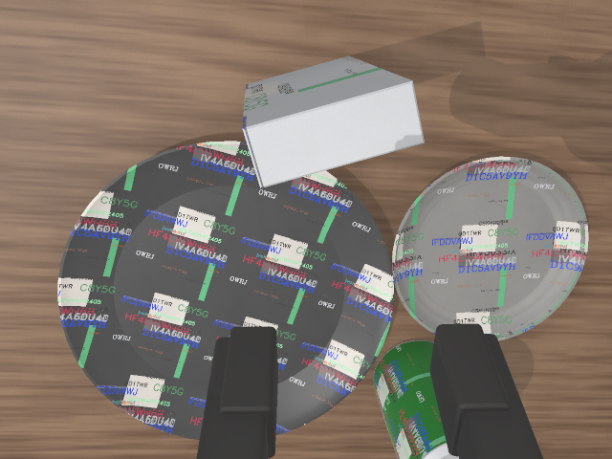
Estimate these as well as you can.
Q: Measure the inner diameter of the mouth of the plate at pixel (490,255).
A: 14 cm
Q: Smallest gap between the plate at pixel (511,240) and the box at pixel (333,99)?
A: 8 cm
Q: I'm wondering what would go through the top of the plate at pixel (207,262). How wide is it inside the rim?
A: 23 cm
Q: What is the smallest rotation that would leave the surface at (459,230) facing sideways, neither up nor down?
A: 90 degrees
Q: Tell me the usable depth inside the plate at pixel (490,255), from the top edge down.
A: 1 cm
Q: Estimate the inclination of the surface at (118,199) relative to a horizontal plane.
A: 26 degrees
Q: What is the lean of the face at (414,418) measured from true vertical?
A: 0 degrees
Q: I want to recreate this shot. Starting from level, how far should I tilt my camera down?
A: 70 degrees
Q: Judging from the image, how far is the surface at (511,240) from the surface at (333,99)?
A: 25 cm
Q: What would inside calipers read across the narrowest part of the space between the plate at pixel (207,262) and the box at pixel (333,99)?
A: 1 cm
